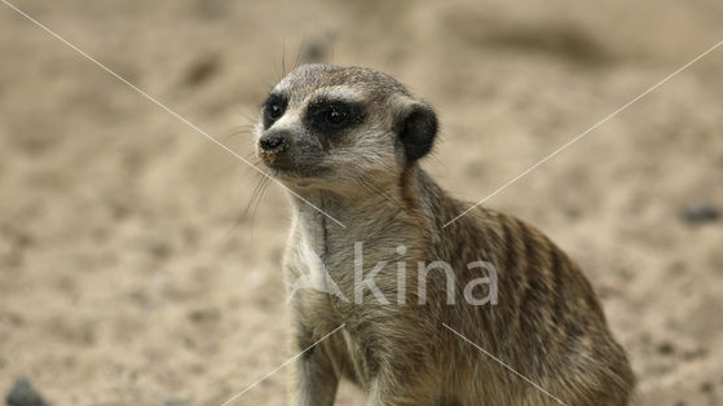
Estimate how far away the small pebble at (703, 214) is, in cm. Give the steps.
Edges: (681, 217), (720, 211)
True size ≈ 26.3 cm
Size in pixels = √((720 - 681)² + (217 - 211)²) = 39 px
Focal length ≈ 900 px
Distance = focal length × true size / size in pixels = 900 × 26.3 / 39 = 606.9 cm
